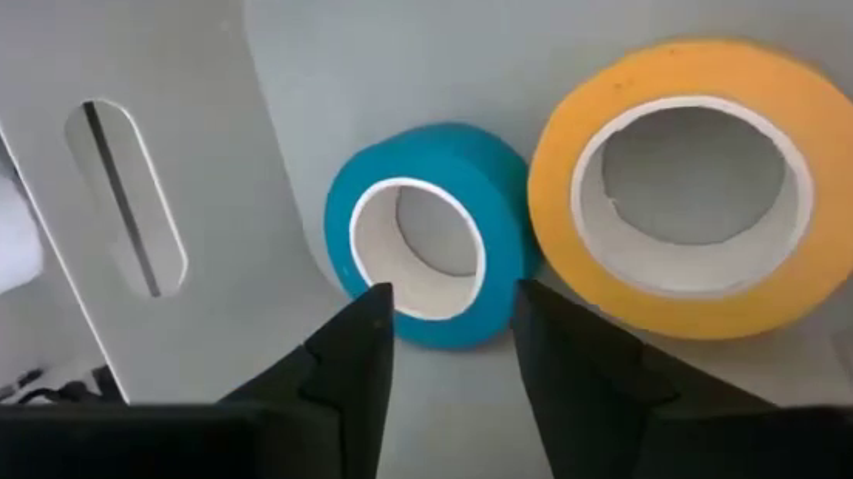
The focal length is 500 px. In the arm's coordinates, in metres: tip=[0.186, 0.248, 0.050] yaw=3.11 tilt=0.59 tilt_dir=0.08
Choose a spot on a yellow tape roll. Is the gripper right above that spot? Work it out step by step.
Yellow tape roll: pixel (727, 289)
Going straight down, the gripper lands at: (496, 258)
Error right in the picture ≈ 0.049 m
Error up in the picture ≈ 0.006 m (measured in the arm's xy plane; from this camera angle, the point appears below the landing spot)
Picture right, in the arm's axes = (cos(yaw), sin(yaw)) = (cos(3.11), sin(3.11)) = (-1.000, 0.032)
Picture up, in the arm's axes = (-sin(yaw), cos(yaw)) = (-0.032, -1.000)
Move = error right × picture right + error up × picture up = 0.049 × (-1.000, 0.032) + 0.006 × (-0.032, -1.000) = (-0.049, -0.004) m
Goal = tip + move = (0.186, 0.248) + (-0.049, -0.004) = (0.137, 0.244) m
Length of the move = √((-0.049)² + (-0.004)²) = 0.049 m
Lined up (within 0.02 m)? 0.049 ≥ 0.02, so no
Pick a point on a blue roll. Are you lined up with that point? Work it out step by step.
Blue roll: pixel (448, 159)
Going straight down, the gripper lands at: (496, 258)
Error right in the picture ≈ -0.016 m
Error up in the picture ≈ 0.024 m
Picture right, in the arm's axes = (cos(yaw), sin(yaw)) = (cos(3.11), sin(3.11)) = (-1.000, 0.032)
Picture up, in the arm's axes = (-sin(yaw), cos(yaw)) = (-0.032, -1.000)
Move = error right × picture right + error up × picture up = -0.016 × (-1.000, 0.032) + 0.024 × (-0.032, -1.000) = (0.015, -0.025) m
Goal = tip + move = (0.186, 0.248) + (0.015, -0.025) = (0.201, 0.223) m
Length of the move = √(0.015² + (-0.025)²) = 0.029 m
Lined up (within 0.02 m)? 0.029 ≥ 0.02, so no
